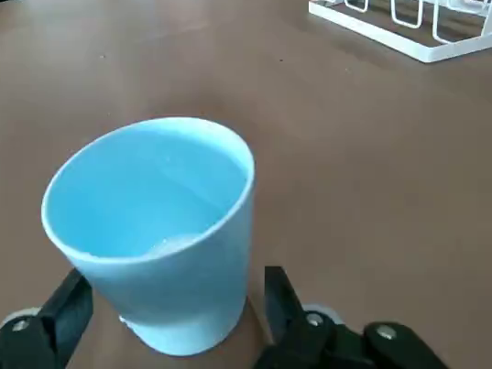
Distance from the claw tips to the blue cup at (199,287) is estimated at 0.04 m.
